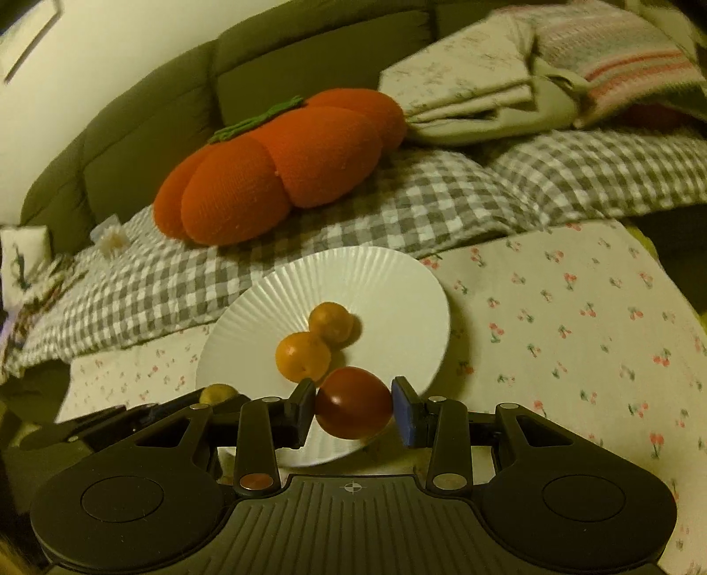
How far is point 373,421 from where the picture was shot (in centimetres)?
12.9

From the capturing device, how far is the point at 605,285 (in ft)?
0.73

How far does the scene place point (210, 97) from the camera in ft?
2.29

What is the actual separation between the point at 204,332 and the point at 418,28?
767 millimetres

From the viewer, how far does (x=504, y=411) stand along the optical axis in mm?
84

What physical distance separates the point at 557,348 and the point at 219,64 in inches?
38.17

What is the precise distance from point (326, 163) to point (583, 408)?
0.30 metres

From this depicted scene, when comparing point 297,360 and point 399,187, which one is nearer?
point 297,360

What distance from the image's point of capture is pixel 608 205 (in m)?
0.27

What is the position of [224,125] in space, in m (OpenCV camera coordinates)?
(-0.352, -0.487, 0.744)

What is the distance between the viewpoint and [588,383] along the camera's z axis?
0.598 ft

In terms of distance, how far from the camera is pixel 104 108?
73.5 centimetres

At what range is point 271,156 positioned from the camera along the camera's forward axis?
306 millimetres

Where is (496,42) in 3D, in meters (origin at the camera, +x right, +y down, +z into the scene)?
(0.221, -0.410, 0.354)

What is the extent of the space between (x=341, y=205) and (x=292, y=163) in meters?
0.08

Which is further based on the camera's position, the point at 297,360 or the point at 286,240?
the point at 286,240

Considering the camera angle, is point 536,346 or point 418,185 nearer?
point 536,346

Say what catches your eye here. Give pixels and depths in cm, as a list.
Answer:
- red tomato [353,408]: 12.8 cm
